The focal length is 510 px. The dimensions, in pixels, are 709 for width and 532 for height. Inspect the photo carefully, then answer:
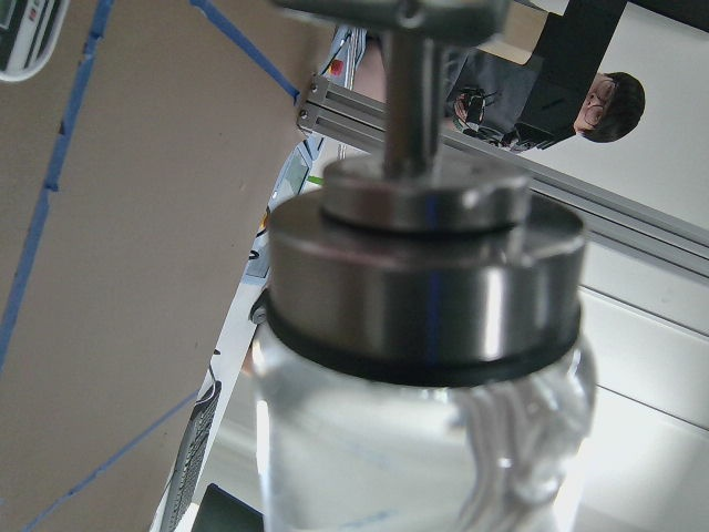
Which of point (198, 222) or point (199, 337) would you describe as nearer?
point (198, 222)

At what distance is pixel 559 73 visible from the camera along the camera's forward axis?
3.845ft

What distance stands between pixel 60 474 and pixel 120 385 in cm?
7.9

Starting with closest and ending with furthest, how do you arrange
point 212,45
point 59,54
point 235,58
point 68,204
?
point 59,54
point 68,204
point 212,45
point 235,58

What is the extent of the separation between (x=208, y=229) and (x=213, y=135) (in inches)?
4.17

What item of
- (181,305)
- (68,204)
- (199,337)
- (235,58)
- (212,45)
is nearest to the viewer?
(68,204)

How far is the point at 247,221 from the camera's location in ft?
1.991

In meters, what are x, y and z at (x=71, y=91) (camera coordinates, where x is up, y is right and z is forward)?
(0.084, -0.139, 0.250)

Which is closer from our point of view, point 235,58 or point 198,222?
point 235,58

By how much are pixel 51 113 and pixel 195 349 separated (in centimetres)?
40.8

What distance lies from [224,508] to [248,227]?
0.492 metres

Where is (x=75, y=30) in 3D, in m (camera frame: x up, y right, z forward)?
(0.109, -0.130, 0.237)

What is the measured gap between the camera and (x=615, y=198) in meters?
0.587

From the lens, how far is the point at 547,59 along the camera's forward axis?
117.1 cm

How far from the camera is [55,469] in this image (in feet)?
1.275

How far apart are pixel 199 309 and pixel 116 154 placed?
28.4 centimetres

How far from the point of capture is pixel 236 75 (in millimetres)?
421

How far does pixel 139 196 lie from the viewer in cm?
34.9

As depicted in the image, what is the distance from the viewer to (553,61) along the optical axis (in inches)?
46.07

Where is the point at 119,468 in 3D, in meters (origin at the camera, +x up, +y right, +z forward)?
(-0.206, -0.239, 0.517)

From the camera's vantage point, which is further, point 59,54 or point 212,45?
point 212,45

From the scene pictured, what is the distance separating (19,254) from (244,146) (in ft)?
0.886

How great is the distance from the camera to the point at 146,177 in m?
0.349
